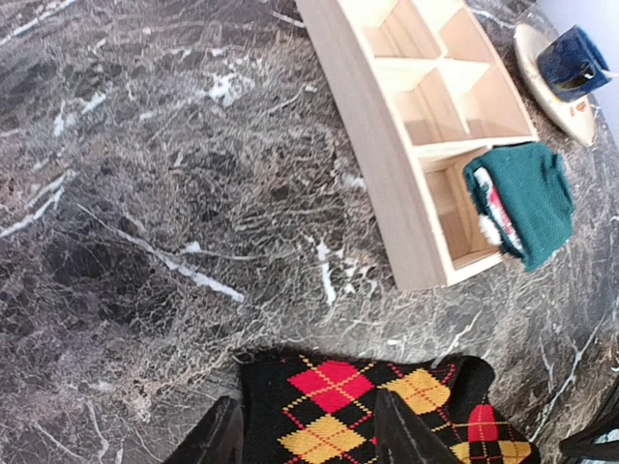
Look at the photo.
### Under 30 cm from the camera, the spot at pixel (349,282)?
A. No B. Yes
B

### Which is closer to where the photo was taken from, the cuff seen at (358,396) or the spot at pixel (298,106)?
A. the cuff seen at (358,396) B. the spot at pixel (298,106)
A

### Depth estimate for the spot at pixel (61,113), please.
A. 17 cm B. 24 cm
A

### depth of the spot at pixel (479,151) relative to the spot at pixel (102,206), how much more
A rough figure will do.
3 cm.

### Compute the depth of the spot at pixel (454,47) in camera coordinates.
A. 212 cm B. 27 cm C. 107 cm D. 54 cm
B

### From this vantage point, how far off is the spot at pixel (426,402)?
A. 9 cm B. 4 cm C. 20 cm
C

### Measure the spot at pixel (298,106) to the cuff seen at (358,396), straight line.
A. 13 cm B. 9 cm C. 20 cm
C

